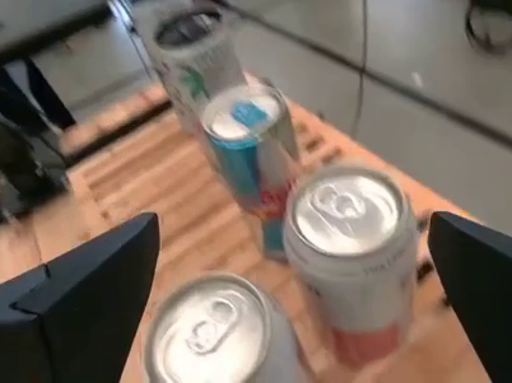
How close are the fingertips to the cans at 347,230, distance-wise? 87 millimetres.
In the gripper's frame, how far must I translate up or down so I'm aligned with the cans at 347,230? 43 millimetres down.
